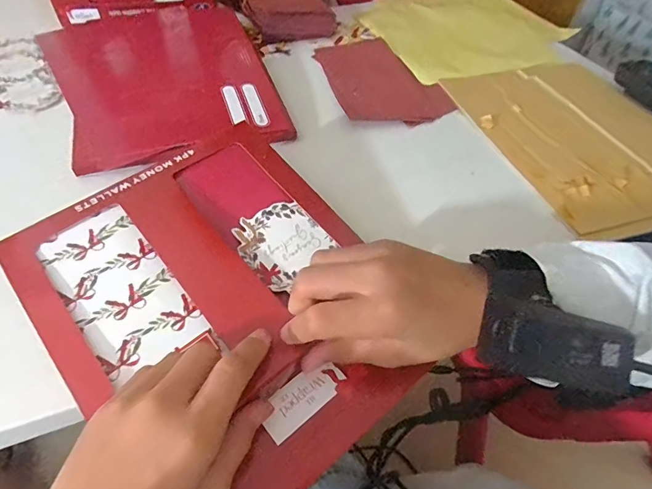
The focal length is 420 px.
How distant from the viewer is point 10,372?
25.8 cm

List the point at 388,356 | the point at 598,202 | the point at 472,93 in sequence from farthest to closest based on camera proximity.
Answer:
the point at 472,93
the point at 598,202
the point at 388,356

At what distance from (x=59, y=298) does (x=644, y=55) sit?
1.40 metres

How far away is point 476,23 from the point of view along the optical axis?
58.7cm

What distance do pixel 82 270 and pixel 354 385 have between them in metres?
0.18

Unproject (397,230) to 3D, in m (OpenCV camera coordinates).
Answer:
(0.058, -0.012, 0.337)

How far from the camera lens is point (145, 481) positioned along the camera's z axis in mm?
157

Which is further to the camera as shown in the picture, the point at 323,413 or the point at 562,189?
the point at 562,189

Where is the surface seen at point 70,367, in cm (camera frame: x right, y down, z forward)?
(-14.2, 6.8, 23.0)

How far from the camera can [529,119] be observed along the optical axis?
1.437 ft

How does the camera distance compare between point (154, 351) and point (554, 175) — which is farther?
point (554, 175)

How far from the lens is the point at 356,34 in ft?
1.83

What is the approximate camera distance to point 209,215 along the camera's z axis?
0.941 ft

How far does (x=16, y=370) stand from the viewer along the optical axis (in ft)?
0.85

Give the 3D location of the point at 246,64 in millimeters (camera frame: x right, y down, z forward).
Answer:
(-86, -193, 445)

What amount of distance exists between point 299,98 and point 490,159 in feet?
0.66

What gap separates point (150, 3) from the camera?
0.54 meters

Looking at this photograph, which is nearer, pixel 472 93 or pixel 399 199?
pixel 399 199

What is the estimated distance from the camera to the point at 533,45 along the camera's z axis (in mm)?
565

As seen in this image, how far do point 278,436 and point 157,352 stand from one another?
0.09 meters

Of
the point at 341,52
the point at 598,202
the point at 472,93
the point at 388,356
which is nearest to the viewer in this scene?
the point at 388,356

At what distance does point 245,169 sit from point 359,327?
165mm

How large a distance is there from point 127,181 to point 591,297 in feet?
0.99
